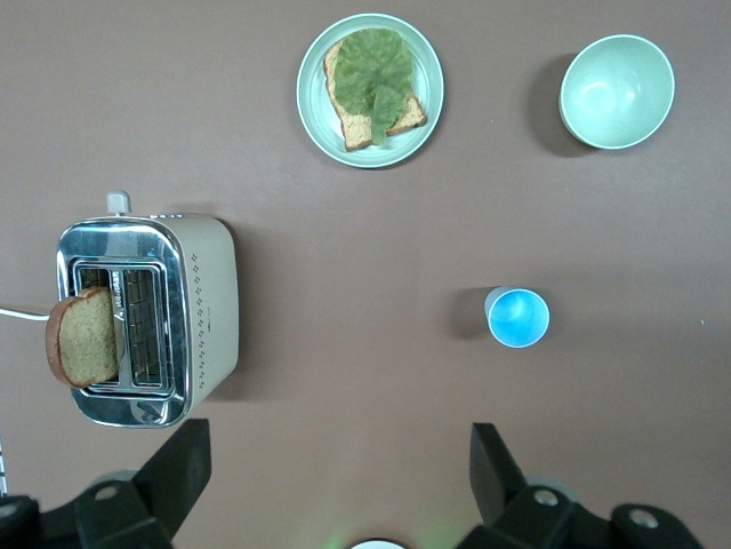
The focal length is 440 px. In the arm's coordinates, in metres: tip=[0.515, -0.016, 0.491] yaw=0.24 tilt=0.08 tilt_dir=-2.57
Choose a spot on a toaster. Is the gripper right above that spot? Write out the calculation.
Toaster: at (166, 265)
Where the gripper would land: (389, 282)
Gap right in the picture ≈ -0.243 m
Gap up in the picture ≈ 0.043 m
Picture right, in the arm's axes = (cos(yaw), sin(yaw)) = (cos(0.24), sin(0.24)) = (0.971, 0.238)
Picture up, in the arm's axes = (-sin(yaw), cos(yaw)) = (-0.238, 0.971)
Move = gap right × picture right + gap up × picture up = -0.243 × (0.971, 0.238) + 0.043 × (-0.238, 0.971) = (-0.246, -0.016) m
New position = tip + move = (0.515, -0.016) + (-0.246, -0.016) = (0.269, -0.032) m
Distance to move = √((-0.246)² + (-0.016)²) = 0.247 m
Lined up (within 0.02 m)? 0.247 ≥ 0.02, so no
